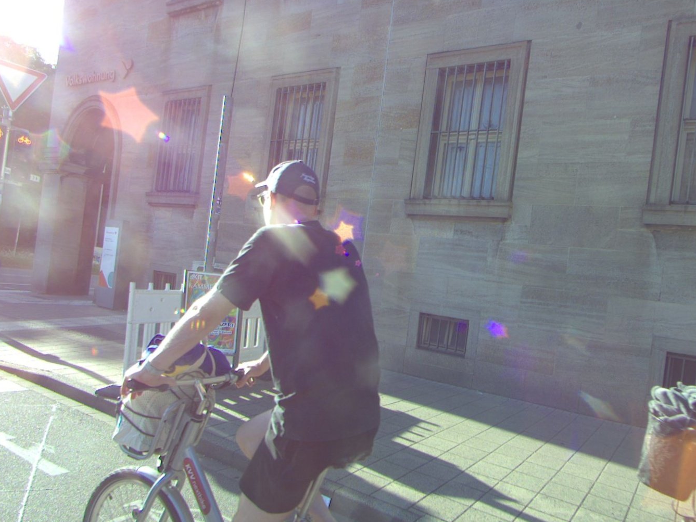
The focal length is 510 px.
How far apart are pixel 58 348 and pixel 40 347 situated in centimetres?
23

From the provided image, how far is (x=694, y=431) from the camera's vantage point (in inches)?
212

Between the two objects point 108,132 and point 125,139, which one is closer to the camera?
point 125,139

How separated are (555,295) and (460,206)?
181cm

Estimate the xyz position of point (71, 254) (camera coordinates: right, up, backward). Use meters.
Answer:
(-7.46, 0.15, -14.84)

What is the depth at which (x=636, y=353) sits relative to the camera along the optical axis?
5.84 metres

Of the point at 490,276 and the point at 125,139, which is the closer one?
the point at 490,276

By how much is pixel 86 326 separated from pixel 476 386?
23.7ft

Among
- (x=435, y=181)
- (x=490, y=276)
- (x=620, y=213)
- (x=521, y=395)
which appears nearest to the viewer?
(x=620, y=213)

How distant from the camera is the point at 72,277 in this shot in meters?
14.9

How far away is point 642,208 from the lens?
235 inches

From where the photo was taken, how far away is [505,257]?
6957 mm

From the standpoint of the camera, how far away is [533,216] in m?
6.78

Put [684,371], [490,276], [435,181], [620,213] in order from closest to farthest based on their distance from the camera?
[684,371]
[620,213]
[490,276]
[435,181]

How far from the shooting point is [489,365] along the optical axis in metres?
6.93

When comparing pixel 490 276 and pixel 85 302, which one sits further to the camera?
pixel 85 302

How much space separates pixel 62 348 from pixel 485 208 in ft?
21.1

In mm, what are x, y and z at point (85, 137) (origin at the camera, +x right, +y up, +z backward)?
(-6953, 3173, -14732)

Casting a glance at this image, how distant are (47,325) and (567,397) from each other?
29.0 ft

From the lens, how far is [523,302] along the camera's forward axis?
674 cm

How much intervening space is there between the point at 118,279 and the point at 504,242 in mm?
8690

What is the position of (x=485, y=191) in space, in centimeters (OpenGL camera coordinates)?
(207, 99, -753)

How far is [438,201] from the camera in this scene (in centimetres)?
758
